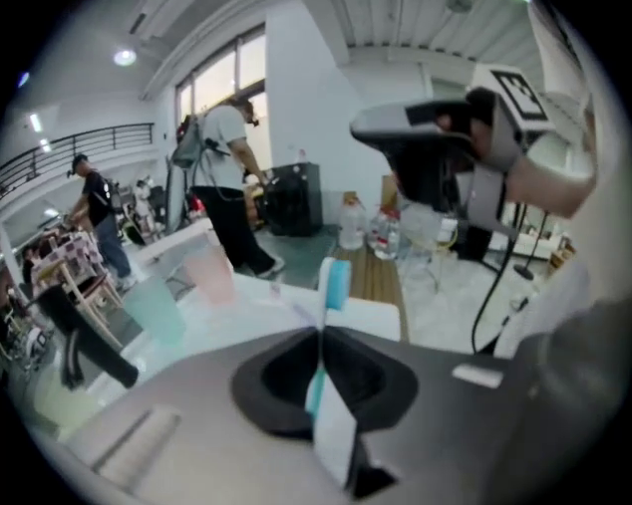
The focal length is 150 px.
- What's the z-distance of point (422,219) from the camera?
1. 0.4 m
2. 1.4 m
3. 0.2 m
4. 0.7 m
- 2
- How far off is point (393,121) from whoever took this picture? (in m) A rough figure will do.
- 0.1 m
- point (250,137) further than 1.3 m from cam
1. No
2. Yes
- 2
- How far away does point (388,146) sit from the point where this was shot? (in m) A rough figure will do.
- 0.1 m
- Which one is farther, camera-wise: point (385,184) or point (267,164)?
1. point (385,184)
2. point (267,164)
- 2
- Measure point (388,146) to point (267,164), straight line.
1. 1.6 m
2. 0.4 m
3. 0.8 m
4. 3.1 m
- 4
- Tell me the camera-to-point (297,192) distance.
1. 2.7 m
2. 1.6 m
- 2
